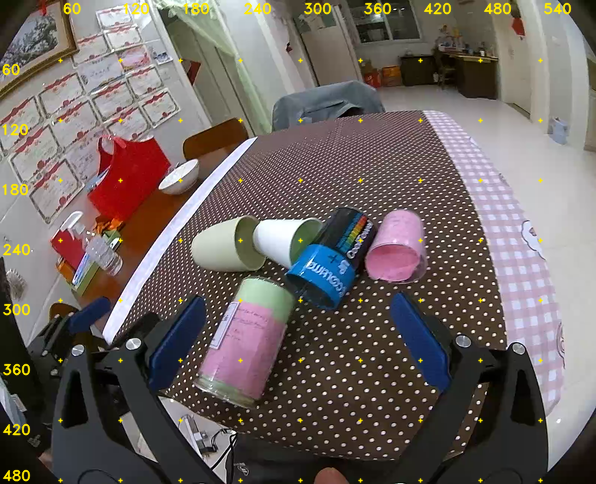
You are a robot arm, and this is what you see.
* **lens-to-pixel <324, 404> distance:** 173 mm
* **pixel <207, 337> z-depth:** 265 mm
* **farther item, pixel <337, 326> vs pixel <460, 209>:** Pixel <460, 209>
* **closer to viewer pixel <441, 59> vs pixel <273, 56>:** Pixel <273, 56>
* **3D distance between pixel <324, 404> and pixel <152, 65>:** 1728 mm
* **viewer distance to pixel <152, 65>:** 953 mm
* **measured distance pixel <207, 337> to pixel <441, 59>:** 4792 mm
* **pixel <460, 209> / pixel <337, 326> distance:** 243 mm
